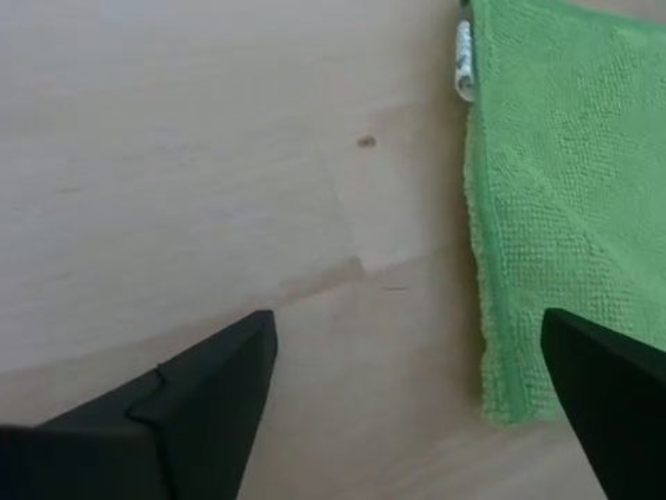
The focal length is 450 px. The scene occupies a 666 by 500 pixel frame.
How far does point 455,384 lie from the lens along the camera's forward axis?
122 mm

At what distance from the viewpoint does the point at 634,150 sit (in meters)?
0.158

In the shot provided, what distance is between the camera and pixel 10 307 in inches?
4.00

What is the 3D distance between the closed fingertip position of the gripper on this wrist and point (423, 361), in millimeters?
18

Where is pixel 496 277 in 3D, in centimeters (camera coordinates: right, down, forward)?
(4.5, 0.8, 12.1)

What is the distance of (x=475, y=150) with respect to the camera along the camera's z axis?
0.435ft

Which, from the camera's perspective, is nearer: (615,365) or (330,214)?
(615,365)

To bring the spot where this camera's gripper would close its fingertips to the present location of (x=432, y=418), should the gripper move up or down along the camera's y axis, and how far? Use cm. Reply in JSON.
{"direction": "down", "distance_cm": 2.5}

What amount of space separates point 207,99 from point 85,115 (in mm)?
29

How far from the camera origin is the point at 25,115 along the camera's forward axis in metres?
0.112

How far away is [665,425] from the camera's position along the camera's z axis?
6.4 cm

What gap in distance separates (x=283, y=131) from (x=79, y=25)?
5.7 centimetres

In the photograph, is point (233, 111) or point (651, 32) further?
point (651, 32)

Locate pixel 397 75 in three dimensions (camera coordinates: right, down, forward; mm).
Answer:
(21, -55, 142)

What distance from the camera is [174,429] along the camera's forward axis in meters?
0.064

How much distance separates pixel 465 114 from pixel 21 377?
0.453ft

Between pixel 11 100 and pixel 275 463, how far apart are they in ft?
0.347

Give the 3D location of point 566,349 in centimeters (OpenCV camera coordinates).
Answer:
(5.0, 2.1, 9.1)

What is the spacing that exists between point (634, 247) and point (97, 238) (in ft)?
0.537

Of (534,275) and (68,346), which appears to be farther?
(534,275)

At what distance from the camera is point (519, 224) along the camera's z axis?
126mm

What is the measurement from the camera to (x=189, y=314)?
0.110 m

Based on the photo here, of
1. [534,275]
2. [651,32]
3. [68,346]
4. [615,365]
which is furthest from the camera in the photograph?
[651,32]

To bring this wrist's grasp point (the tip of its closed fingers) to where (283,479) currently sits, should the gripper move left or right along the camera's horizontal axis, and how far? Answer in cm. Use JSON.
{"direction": "left", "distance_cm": 3.1}

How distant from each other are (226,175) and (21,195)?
45 mm

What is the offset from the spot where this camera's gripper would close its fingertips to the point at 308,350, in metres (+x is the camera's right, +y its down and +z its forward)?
(-0.025, 0.005, 0.007)

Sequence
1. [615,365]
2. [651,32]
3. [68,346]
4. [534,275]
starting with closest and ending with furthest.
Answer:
1. [615,365]
2. [68,346]
3. [534,275]
4. [651,32]
